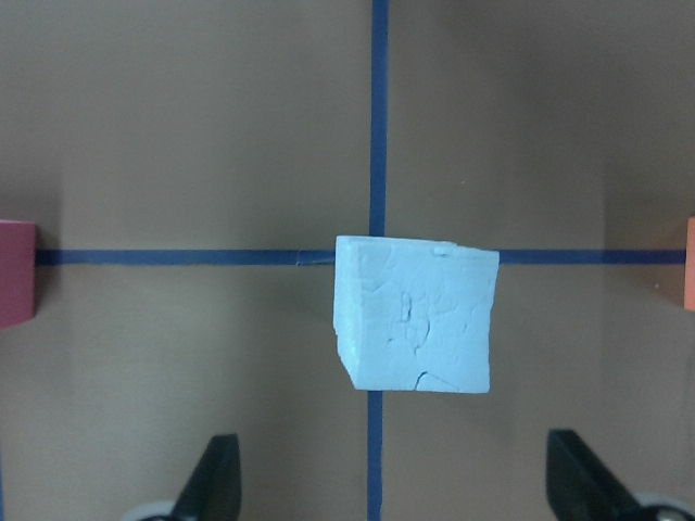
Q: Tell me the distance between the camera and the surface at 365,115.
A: 315 millimeters
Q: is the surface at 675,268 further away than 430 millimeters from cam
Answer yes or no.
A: no
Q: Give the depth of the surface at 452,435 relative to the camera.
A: 332 millimeters
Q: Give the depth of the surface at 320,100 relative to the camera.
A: 312 millimeters
